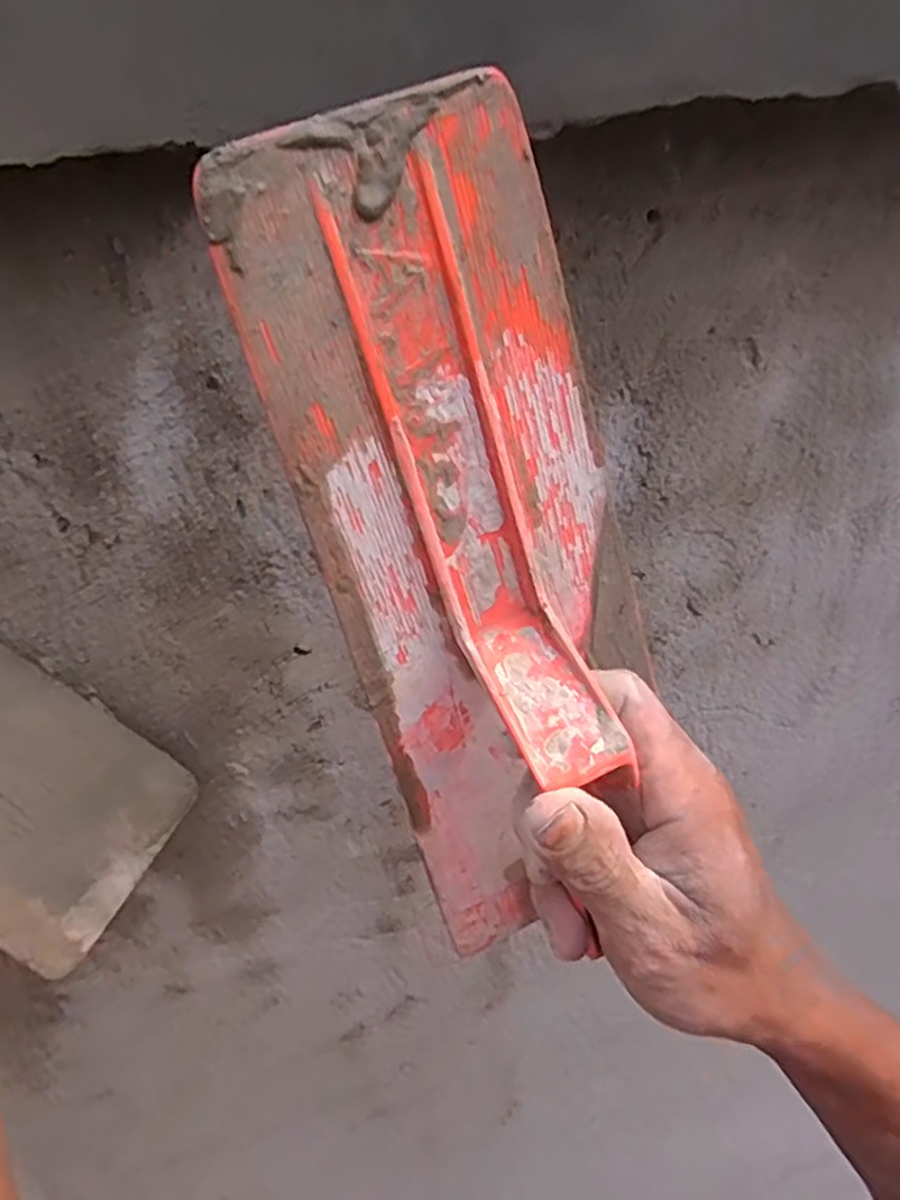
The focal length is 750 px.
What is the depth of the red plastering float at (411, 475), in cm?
23.0
